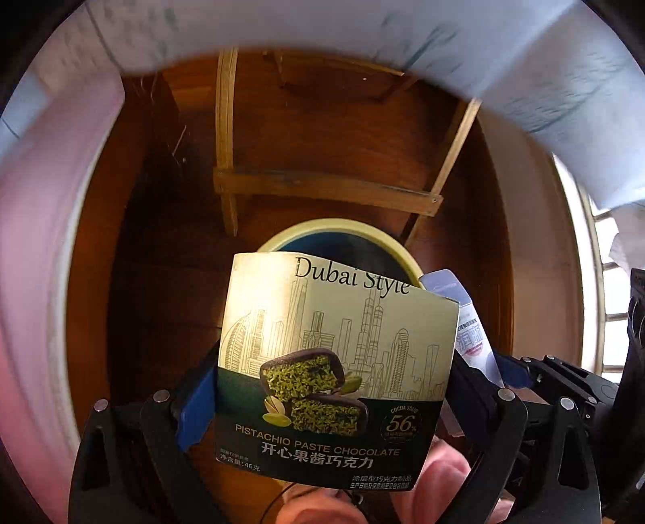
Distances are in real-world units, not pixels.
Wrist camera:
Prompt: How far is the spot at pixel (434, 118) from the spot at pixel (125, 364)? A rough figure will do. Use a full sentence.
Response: The distance from the spot at pixel (434, 118) to the spot at pixel (125, 364) is 1237 mm.

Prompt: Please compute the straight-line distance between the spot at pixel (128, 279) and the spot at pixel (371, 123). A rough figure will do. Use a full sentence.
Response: As the crow flies, the spot at pixel (128, 279) to the spot at pixel (371, 123) is 810 mm.

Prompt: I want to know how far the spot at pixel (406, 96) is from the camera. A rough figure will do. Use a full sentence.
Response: The spot at pixel (406, 96) is at a depth of 731 mm.

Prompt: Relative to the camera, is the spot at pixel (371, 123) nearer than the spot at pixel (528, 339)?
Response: No.

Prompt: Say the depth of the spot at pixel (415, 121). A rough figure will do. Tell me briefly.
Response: The spot at pixel (415, 121) sits 713 mm from the camera.

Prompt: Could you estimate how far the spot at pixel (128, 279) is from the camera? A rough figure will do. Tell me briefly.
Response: The spot at pixel (128, 279) sits 445 mm from the camera.

